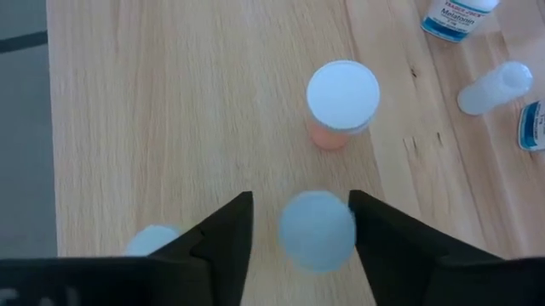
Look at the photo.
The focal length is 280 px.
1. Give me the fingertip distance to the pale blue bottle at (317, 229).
0.7in
